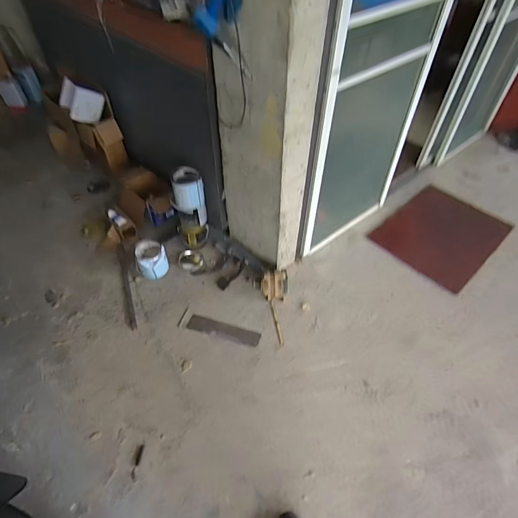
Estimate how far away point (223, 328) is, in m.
1.790
